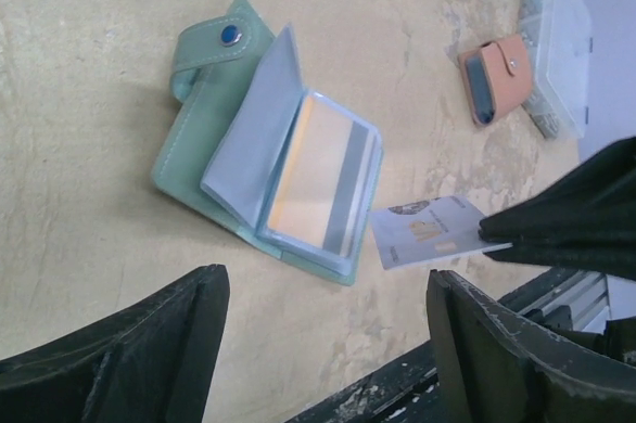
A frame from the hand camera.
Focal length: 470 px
Q1. How far into the scene is the white credit card, counting from the camera (millimetres)?
A1. Somewhere near 215 millimetres.

Q2. The gripper needs to line up with the white credit card; what side-to-side move does that take (millimetres)?
A2. Looks like 42 millimetres to the right.

